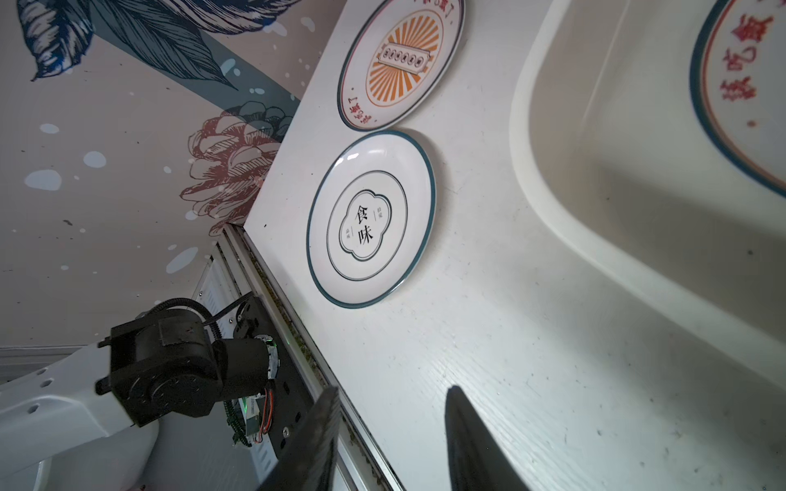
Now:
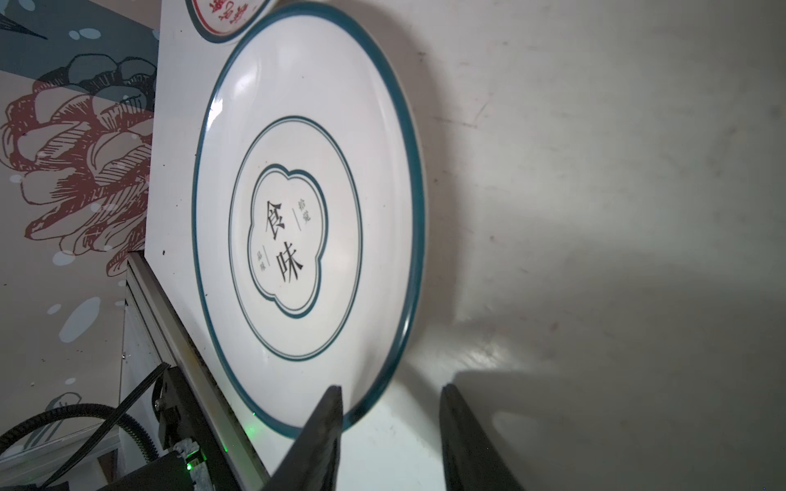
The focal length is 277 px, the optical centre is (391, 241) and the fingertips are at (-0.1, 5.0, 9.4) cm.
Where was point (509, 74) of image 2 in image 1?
[470, 179]
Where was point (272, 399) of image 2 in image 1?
[341, 295]
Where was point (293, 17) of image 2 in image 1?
[396, 136]
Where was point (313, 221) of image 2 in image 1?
[383, 217]
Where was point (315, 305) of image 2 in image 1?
[374, 256]
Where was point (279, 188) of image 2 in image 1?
[368, 200]
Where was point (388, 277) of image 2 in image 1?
[413, 243]
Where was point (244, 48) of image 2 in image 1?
[369, 137]
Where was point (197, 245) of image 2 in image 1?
[311, 220]
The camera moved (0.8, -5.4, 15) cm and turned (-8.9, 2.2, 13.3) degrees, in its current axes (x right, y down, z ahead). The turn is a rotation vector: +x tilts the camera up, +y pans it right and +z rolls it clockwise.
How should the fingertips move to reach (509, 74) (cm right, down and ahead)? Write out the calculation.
In image 1: (470, 179)
Lens distortion: small
With the camera's turn undone = (470, 179) rotated by (8.9, -2.2, -13.3) degrees = (440, 117)
Parallax in x = 440 - 509 = -69 px
Pixels from centre = 440 - 391 = 49 px
Depth = (focal length * move right - pixels from centre * move ahead) / parallax = (277 * 0.8 - 49 * 15) / (-69) = (221.6 - 735) / (-69) = -513.4 / (-69) = 7.4 cm
Right of the camera ≈ 3.2 cm
Down from the camera ≈ -4.2 cm
Offset = (right, down, depth) - fingertips = (3.2, -4.2, 7.4) - (-0.1, 5.0, 9.4) = (3.3, -9.2, -2.0) cm
Between the fingers? no
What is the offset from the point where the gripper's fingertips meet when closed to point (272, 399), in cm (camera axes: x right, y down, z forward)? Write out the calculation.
In image 1: (341, 295)
Lens distortion: small
With the camera's turn undone = (341, 295) rotated by (8.9, -2.2, -13.3) degrees = (340, 263)
Parallax in y = 263 - 399 = -136 px
Pixels from centre = 263 - 241 = 22 px
Depth = (focal length * move down - pixels from centre * move ahead) / parallax = (277 * (-5.4) - 22 * 15) / (-136) = (-1495.8 - 330) / (-136) = -1825.8 / (-136) = 13.4 cm
Right of the camera ≈ -5.8 cm
Down from the camera ≈ 7.2 cm
Offset = (right, down, depth) - fingertips = (-5.8, 7.2, 13.4) - (-0.1, 5.0, 9.4) = (-5.7, 2.2, 4.0) cm
Between the fingers? no
